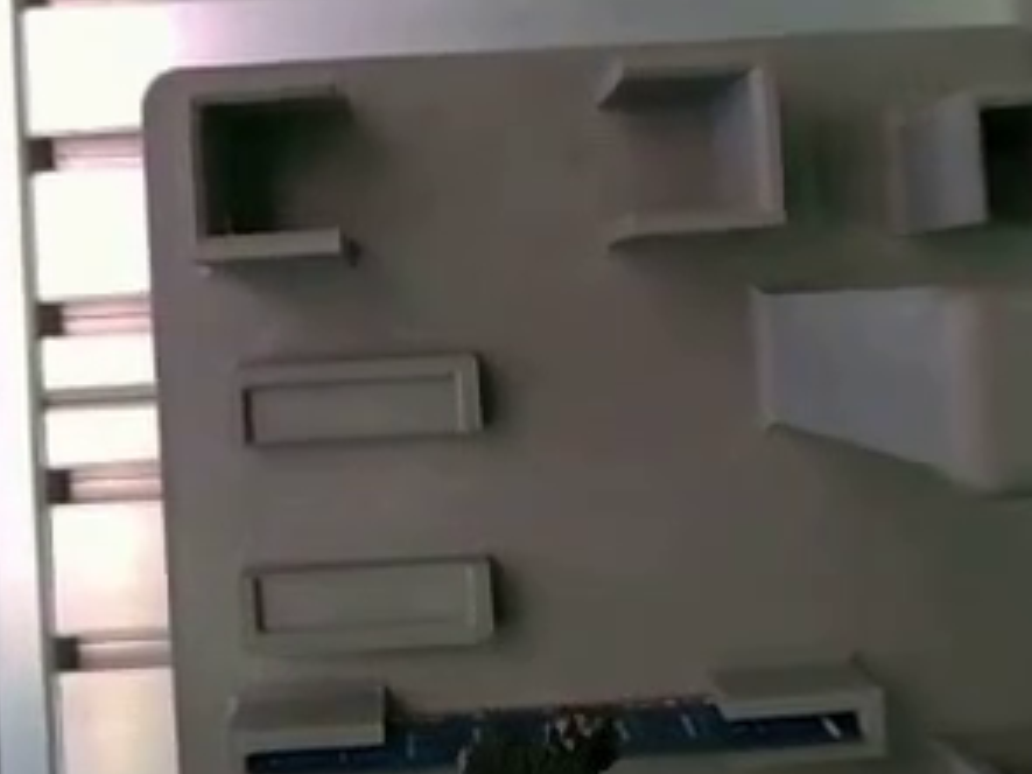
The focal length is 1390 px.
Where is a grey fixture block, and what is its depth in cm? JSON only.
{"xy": [1019, 394], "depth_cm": 18.9}
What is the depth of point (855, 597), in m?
0.327
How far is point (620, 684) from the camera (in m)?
0.324
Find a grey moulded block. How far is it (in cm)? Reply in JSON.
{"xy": [701, 117], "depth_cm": 32.7}
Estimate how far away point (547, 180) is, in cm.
32.7
